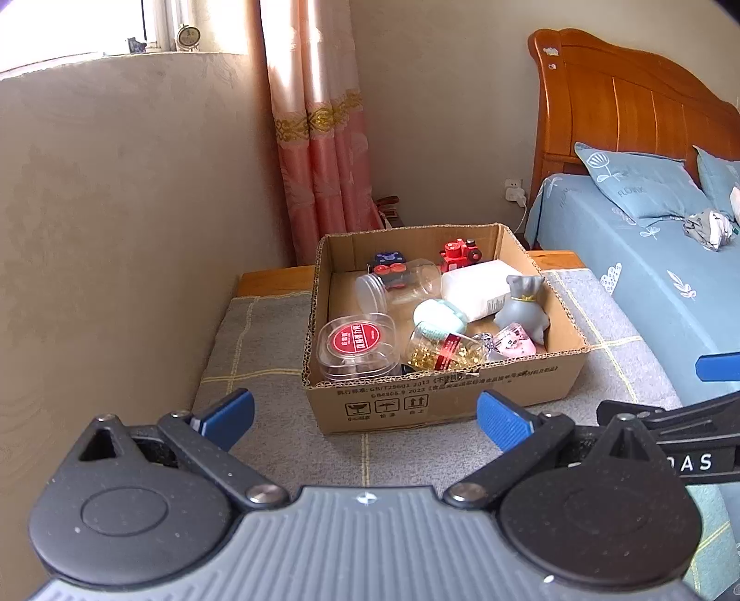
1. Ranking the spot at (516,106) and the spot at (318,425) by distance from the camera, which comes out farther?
spot at (516,106)
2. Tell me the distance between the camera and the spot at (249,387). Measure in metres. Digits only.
0.351
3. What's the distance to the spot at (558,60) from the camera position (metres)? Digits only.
0.909
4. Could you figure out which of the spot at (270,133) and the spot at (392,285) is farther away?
spot at (270,133)
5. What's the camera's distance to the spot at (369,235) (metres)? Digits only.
0.451
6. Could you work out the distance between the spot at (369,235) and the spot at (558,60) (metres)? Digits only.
1.227
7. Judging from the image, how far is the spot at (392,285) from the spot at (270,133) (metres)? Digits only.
0.530
